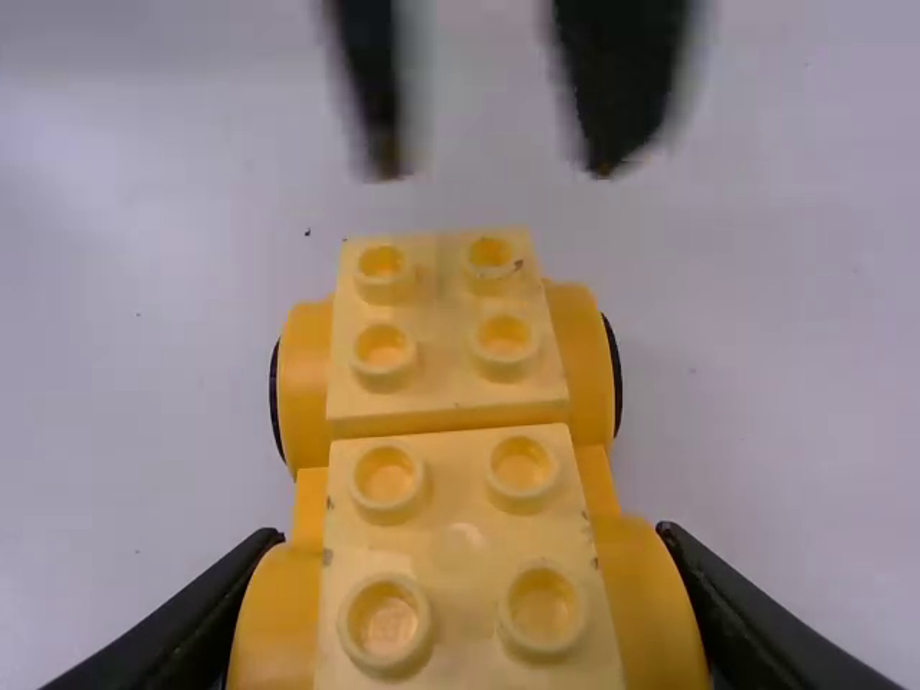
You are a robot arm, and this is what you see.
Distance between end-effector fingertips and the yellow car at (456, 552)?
~3.4 cm
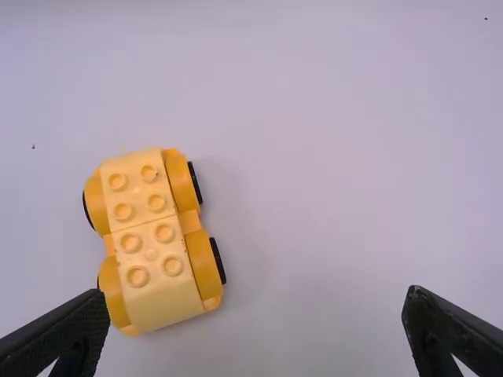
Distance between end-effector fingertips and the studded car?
~7.2 cm
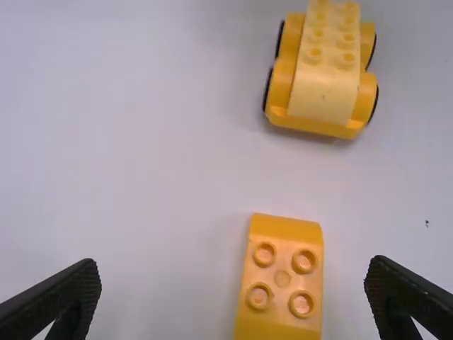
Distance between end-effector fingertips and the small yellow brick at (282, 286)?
~2.4 cm
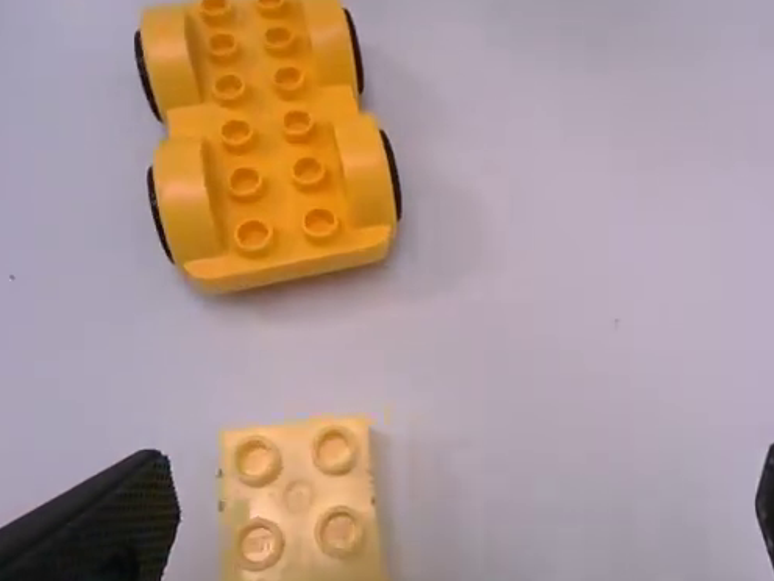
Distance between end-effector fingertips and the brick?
~4.9 cm
